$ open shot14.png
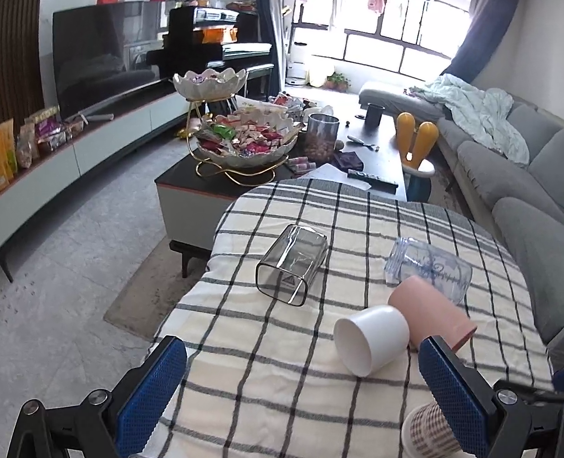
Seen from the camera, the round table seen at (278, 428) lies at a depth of 223 mm.
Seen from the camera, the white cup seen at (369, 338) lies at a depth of 242 mm.
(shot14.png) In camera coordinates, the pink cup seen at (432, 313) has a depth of 275 mm.
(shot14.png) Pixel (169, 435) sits 203 mm from the camera.
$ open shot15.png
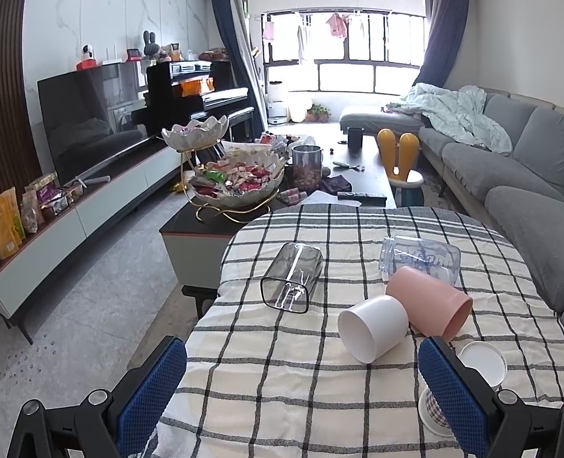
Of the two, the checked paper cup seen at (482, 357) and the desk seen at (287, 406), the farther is the desk.
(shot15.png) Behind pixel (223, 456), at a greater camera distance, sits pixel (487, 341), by 78 mm.
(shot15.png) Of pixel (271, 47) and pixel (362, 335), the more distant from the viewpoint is pixel (271, 47).
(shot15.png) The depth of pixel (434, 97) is 2196 mm.
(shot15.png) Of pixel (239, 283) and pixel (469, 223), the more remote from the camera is pixel (469, 223).
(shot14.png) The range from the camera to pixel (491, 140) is 1490 mm.
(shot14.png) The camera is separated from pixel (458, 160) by 1527 mm.
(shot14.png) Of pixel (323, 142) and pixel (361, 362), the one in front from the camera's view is pixel (361, 362).
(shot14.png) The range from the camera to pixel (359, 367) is 259 mm.
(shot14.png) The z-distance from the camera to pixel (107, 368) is 670 mm.
